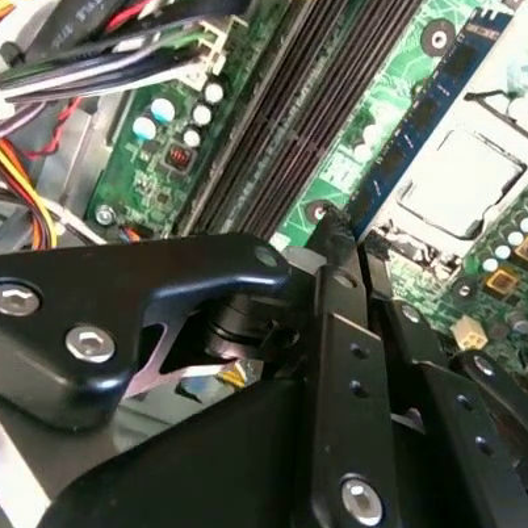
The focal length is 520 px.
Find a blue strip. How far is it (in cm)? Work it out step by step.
Pixel: (457, 67)
Edge pixels: (353, 222), (493, 14)
Size in pixels = √((493 − 353)² + (222 − 14)²) = 251 px
Actual size ≈ 6.9 cm
Distance = focal length × actual size / size in pixels = 520 × 6.9 / 251 = 14.3 cm
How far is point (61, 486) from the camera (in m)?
0.06
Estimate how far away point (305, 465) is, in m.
0.07
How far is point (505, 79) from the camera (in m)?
0.18
